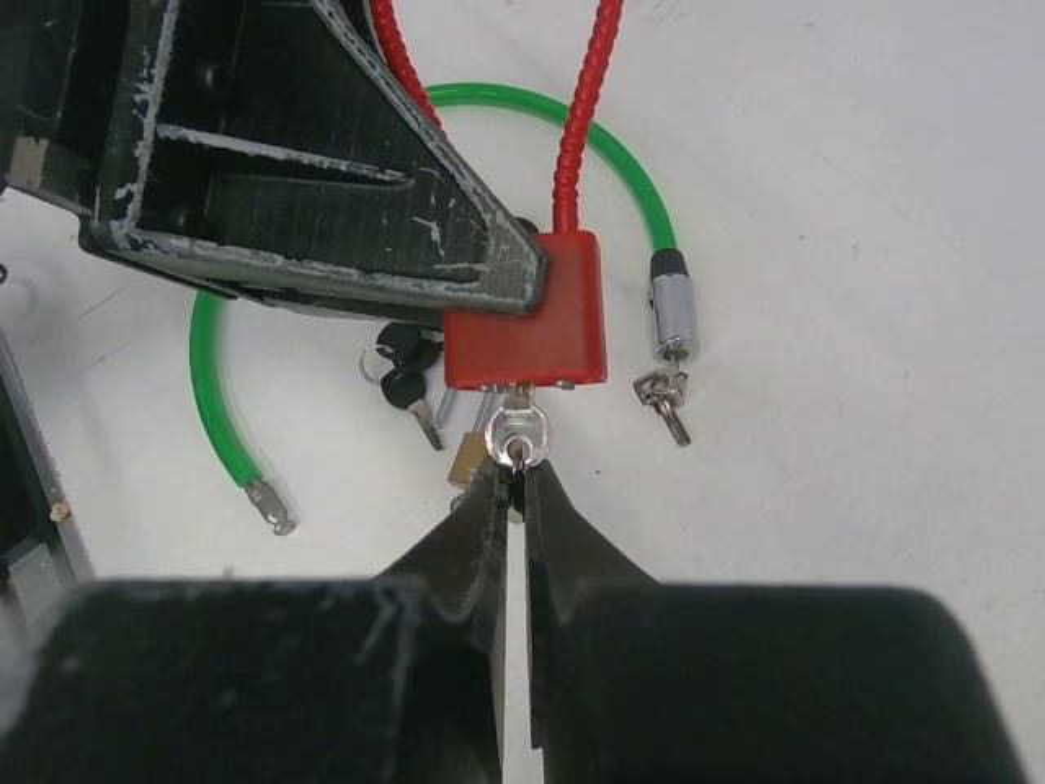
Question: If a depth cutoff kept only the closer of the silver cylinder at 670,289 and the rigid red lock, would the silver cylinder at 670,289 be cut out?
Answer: yes

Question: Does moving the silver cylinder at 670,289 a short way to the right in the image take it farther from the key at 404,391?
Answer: yes

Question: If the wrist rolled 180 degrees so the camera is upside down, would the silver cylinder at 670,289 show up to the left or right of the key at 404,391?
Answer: left

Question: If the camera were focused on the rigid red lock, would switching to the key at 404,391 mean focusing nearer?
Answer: no

